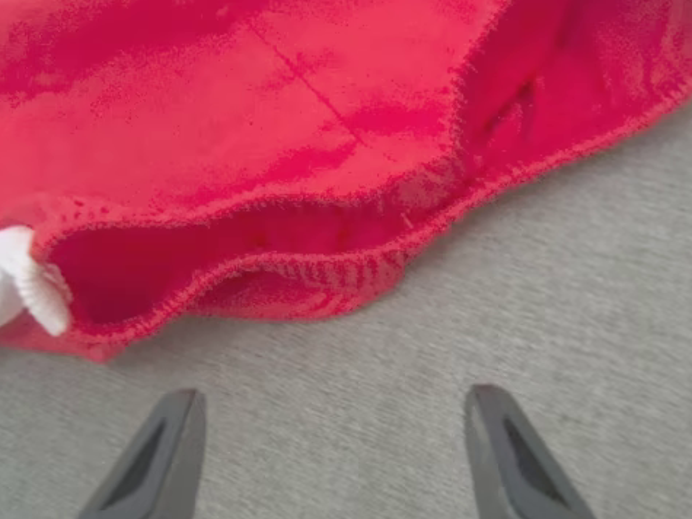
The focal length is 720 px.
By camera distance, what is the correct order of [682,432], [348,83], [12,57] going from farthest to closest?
[12,57]
[348,83]
[682,432]

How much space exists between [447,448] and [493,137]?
85 millimetres

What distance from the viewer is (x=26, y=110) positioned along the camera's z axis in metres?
0.271

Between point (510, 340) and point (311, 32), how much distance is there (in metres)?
0.122

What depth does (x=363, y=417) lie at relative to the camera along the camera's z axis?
18.7 cm

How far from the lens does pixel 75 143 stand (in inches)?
10.20

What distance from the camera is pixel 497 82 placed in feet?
0.646

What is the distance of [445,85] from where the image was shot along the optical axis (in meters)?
0.218

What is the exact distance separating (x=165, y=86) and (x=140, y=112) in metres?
0.012

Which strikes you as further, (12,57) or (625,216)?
(12,57)

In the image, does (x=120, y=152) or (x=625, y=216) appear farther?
(x=120, y=152)

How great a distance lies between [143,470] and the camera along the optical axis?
0.299ft

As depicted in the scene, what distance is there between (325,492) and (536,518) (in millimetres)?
111

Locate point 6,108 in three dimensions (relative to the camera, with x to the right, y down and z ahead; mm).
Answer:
(-123, -54, 273)

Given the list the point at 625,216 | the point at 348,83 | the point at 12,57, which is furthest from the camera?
the point at 12,57

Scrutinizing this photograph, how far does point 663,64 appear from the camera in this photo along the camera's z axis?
0.193 m

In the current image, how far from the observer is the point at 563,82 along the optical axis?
20.5cm

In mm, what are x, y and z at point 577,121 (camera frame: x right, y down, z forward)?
(62, -36, 200)

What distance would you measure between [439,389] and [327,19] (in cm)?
12.8

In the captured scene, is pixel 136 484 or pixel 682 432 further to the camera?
pixel 682 432

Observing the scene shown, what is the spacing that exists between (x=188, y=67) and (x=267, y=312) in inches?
3.85

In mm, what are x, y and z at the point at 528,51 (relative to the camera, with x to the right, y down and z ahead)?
(48, -54, 200)

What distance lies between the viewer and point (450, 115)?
0.587ft
